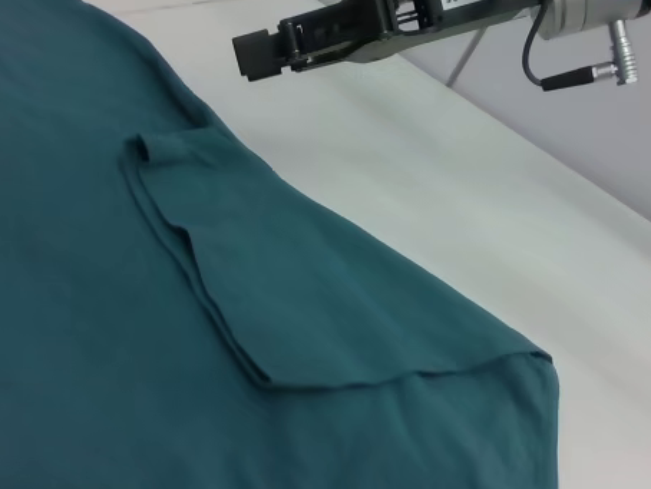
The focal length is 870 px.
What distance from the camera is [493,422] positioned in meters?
0.43

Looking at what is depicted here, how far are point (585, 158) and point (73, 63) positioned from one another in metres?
0.47

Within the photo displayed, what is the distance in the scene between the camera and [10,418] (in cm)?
31.0

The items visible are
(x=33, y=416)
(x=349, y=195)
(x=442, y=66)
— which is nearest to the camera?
(x=33, y=416)

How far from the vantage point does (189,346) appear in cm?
37.8

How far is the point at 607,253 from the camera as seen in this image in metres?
0.67

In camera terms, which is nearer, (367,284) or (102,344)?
(102,344)

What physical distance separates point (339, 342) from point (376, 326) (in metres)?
0.03

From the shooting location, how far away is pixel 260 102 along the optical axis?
1.977ft

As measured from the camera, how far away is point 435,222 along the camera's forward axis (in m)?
0.58

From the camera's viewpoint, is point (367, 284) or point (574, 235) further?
point (574, 235)

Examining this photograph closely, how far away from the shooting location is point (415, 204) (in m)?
0.59

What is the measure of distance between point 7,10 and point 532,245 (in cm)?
38.0

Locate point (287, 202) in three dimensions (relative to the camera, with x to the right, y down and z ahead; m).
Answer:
(-0.022, -0.024, 0.500)

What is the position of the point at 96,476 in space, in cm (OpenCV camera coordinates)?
(-8.0, 8.1, 30.6)

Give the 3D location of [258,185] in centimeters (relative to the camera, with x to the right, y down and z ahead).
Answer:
(-3.8, -3.4, 50.2)

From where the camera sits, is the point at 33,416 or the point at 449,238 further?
the point at 449,238

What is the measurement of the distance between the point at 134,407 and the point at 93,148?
0.18m

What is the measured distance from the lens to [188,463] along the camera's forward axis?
1.076ft

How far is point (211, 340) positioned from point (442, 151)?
0.35 metres

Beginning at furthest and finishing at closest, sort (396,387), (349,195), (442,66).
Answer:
(442,66), (349,195), (396,387)

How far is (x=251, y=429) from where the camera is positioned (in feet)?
1.17

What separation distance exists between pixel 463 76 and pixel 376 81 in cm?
10.9
